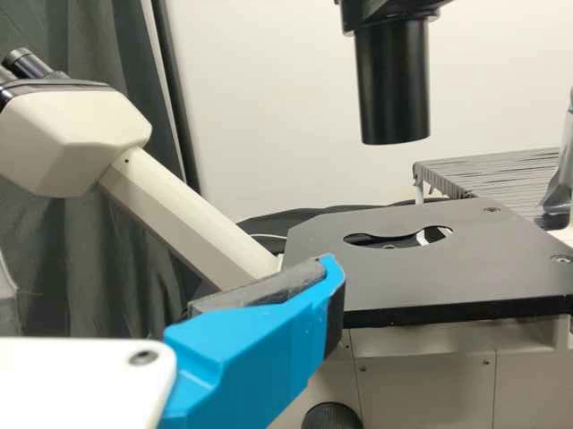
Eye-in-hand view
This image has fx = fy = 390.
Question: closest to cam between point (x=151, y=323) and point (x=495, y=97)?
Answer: Point (x=495, y=97) sits closer.

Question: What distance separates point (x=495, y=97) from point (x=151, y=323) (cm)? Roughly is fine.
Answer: Around 104 cm.

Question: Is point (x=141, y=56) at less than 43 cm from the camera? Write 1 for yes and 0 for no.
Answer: 0

